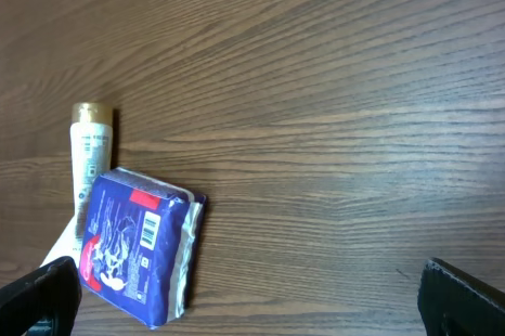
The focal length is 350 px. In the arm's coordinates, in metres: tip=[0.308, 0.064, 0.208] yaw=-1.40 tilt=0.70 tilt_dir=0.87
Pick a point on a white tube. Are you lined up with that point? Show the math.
White tube: at (92, 115)
Spot straight below the gripper: (375, 211)
Gap right in the image: about -0.307 m
Gap up in the image: about 0.100 m
Image right, in the arm's axes = (cos(yaw), sin(yaw)) = (cos(-1.40), sin(-1.40)) = (0.170, -0.985)
Image up, in the arm's axes = (-sin(yaw), cos(yaw)) = (0.985, 0.170)
Move = gap right * image right + gap up * image up = -0.307 * (0.170, -0.985) + 0.100 * (0.985, 0.170) = (0.046, 0.319) m
New position = tip + move = (0.308, 0.064) + (0.046, 0.319) = (0.354, 0.383) m
Length of the move = sqrt(0.046^2 + 0.319^2) = 0.322 m
Lined up (within 0.02 m)? 0.322 >= 0.02, so no
